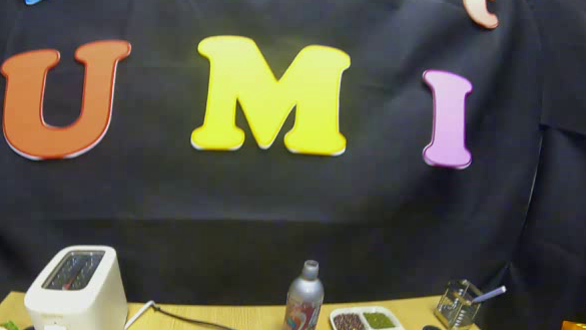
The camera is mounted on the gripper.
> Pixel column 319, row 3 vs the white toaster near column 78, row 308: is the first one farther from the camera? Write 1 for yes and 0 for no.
1
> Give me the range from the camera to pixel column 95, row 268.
40.6 cm
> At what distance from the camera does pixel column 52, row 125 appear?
56.5 cm
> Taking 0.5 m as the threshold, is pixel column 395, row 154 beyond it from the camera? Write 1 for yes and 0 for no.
1
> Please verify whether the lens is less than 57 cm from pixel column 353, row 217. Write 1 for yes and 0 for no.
0
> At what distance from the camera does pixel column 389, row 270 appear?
81.1 cm
